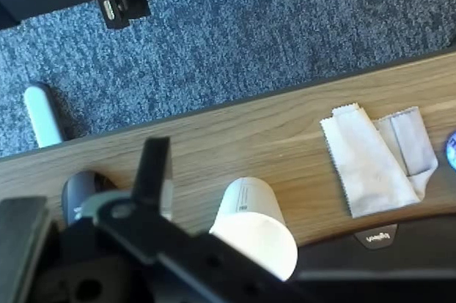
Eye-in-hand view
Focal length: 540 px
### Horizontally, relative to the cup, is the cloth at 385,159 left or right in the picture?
right

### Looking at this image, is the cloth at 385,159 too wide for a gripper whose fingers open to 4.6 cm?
yes

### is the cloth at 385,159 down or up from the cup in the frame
up

